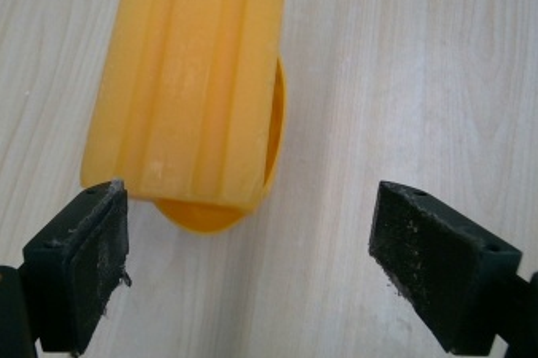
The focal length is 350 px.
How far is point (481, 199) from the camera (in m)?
0.195
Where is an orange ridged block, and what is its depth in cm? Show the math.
Pixel: (179, 132)
Opposite edges: (102, 81), (272, 100)
Size in pixels = sqrt((272 - 102)^2 + (100 - 81)^2) = 171 px
True size: about 6.7 cm
Distance = focal length * true size / size in pixels = 350 * 6.7 / 171 = 13.7 cm
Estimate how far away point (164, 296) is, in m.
0.203
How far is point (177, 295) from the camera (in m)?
0.202
